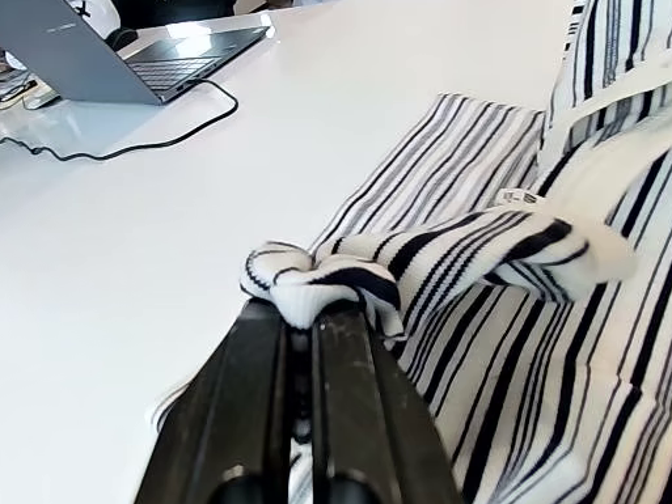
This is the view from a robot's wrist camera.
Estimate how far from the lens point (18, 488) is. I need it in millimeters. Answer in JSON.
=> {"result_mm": 192}
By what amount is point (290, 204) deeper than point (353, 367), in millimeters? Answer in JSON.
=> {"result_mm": 255}
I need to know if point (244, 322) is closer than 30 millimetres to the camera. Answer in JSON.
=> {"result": false}
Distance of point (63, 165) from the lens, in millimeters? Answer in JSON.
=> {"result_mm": 508}
